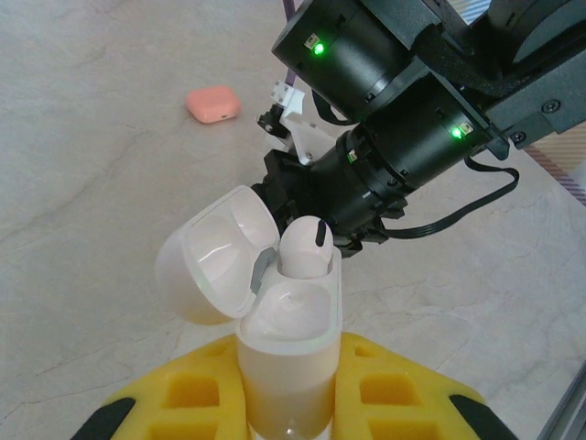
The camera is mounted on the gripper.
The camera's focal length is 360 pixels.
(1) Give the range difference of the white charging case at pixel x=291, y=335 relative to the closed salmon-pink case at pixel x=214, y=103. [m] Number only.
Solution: -0.334
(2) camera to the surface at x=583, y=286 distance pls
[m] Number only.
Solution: 0.454
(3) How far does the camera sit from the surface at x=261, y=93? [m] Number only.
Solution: 0.472
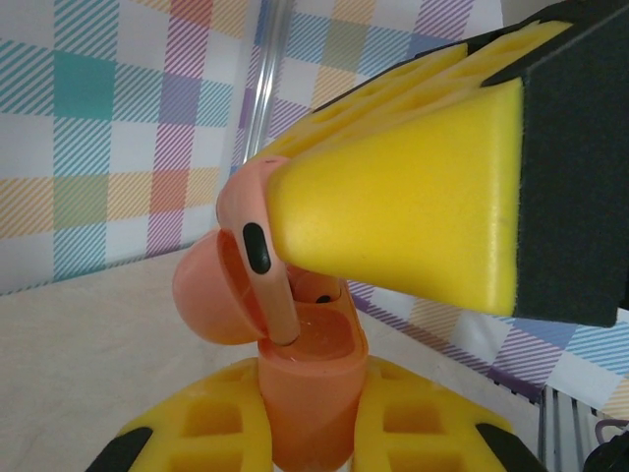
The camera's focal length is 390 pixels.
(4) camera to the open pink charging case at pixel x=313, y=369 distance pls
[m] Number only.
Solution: 0.064
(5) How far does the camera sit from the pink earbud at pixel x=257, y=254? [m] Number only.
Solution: 0.060
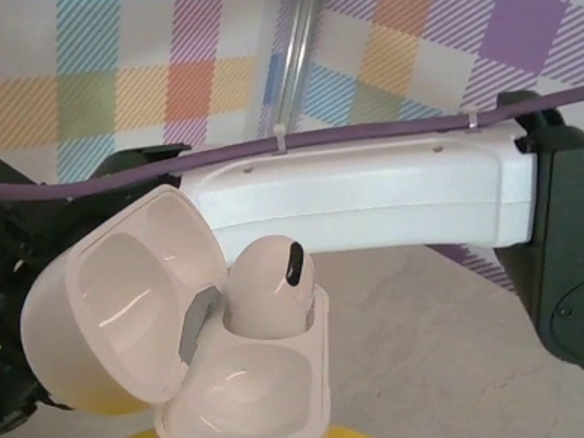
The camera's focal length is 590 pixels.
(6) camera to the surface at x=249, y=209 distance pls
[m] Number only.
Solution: 0.300
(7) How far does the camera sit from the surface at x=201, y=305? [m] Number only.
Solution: 0.093
